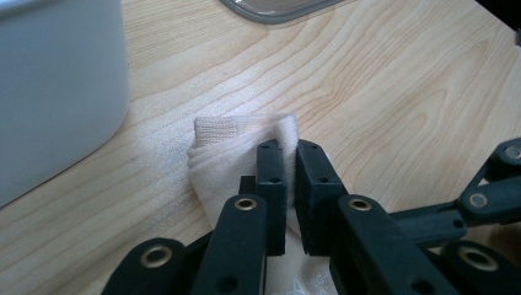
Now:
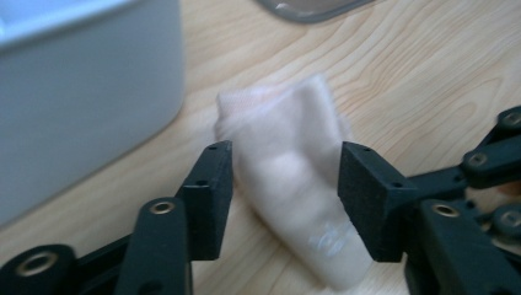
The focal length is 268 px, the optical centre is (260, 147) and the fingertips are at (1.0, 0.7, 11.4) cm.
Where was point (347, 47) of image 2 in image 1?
[309, 52]
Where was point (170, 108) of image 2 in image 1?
[111, 120]
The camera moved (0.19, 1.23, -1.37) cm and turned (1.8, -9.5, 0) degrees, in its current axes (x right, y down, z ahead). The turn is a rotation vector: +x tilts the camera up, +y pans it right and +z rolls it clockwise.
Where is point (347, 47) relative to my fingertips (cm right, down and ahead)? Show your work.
In image 1: (309, 52)
Lens distortion: small
Corrected for the turn = (309, 52) rotated by (-1.8, 9.5, 0) degrees = (356, 57)
Shift in y = 57 - 47 = 10 px
Pixels from centre = 57 - 147 = -90 px
Depth = (focal length * move down - pixels from centre * move ahead) / shift = (268 * 1.23 - (-90) * (-1.37)) / 10 = (329.64 - 123.3) / 10 = 206.34 / 10 = 20.6 cm
Right of the camera = (x - centre x) * depth / focal length = (347 - 260) * 20.6 / 268 = 6.7 cm
Down from the camera = (y - centre y) * depth / focal length = (47 - 147) * 20.6 / 268 = -7.7 cm
From the fingertips = (right, down, depth) - fingertips = (6.7, -7.7, 20.6) - (1.0, 0.7, 11.4) = (5.7, -8.4, 9.2) cm
Would the fingertips close on that exact spot? no
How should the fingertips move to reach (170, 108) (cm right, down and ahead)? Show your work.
In image 1: (111, 120)
Lens distortion: small
Corrected for the turn = (111, 120) rotated by (-1.8, 9.5, 0) degrees = (165, 130)
Shift in y = 130 - 108 = 22 px
Pixels from centre = 130 - 147 = -17 px
Depth = (focal length * move down - pixels from centre * move ahead) / shift = (268 * 1.23 - (-17) * (-1.37)) / 22 = (329.64 - 23.29) / 22 = 306.35 / 22 = 13.9 cm
Right of the camera = (x - centre x) * depth / focal length = (170 - 260) * 13.9 / 268 = -4.7 cm
Down from the camera = (y - centre y) * depth / focal length = (108 - 147) * 13.9 / 268 = -2.0 cm
From the fingertips = (right, down, depth) - fingertips = (-4.7, -2.0, 13.9) - (1.0, 0.7, 11.4) = (-5.7, -2.7, 2.5) cm
Would the fingertips close on that exact spot? no
